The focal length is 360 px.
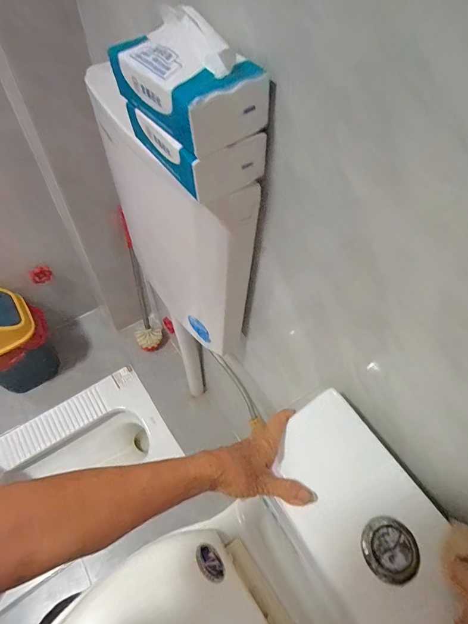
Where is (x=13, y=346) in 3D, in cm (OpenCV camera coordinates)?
(-62.6, 9.7, 103.5)

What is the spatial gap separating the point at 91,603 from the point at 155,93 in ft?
2.37

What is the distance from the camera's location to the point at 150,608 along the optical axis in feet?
1.85

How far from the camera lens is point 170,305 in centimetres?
125.7

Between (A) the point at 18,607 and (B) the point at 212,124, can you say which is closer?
(B) the point at 212,124

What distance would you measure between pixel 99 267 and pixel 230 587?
1077 millimetres

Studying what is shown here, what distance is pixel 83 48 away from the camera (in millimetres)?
752

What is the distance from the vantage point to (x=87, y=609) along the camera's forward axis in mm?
568

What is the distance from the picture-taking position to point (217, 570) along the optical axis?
60.2 cm

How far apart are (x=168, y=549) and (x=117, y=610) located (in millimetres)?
107

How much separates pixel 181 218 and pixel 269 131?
0.60 m

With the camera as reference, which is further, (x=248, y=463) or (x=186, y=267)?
(x=186, y=267)

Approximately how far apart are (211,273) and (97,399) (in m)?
0.59

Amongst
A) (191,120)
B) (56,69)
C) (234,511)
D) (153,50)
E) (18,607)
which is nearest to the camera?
(191,120)

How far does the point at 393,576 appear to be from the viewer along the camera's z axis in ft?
1.16

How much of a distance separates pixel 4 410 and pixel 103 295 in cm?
51.5

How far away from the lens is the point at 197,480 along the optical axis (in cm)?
33.8

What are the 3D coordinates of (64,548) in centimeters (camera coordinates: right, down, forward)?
(-12.8, 17.8, 27.3)

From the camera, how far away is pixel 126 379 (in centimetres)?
127.7

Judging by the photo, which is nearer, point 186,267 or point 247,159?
point 247,159

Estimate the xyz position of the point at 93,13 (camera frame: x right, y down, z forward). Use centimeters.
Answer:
(-25.1, -53.5, 65.1)

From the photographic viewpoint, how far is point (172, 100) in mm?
330

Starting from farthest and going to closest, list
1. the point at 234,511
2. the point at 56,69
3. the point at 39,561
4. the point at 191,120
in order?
the point at 56,69 > the point at 234,511 > the point at 191,120 > the point at 39,561
